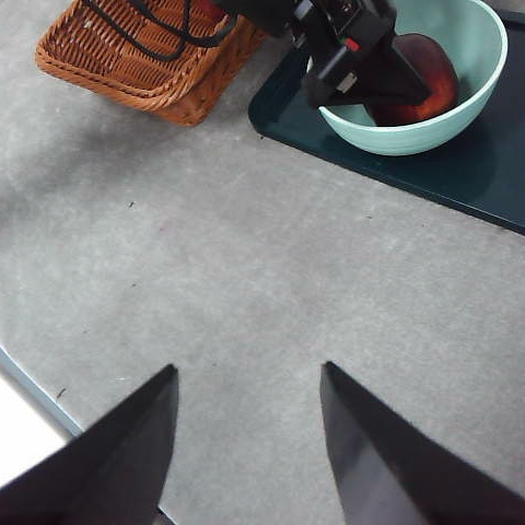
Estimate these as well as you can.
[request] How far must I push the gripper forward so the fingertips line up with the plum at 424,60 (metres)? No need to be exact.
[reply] Close to 0.22 m.
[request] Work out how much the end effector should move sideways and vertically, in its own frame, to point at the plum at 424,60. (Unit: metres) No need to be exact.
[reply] It's 0.11 m right and 0.08 m up in the gripper's frame.
